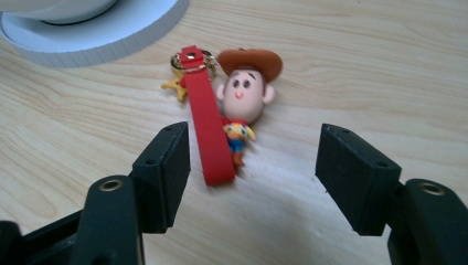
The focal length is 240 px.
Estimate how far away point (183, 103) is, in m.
0.165
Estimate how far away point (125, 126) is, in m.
0.158
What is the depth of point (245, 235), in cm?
12.0
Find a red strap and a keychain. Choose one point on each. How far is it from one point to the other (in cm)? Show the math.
Red strap: pixel (215, 152), depth ≈ 12.8 cm
Keychain: pixel (252, 66), depth ≈ 14.4 cm
Gap across the image ≈ 5.4 cm
Depth gap = 14.4 - 12.8 = 1.6 cm
Straight-line distance = √(gap across the image² + depth gap²) = √(5.4² + 1.6²) = 5.6 cm
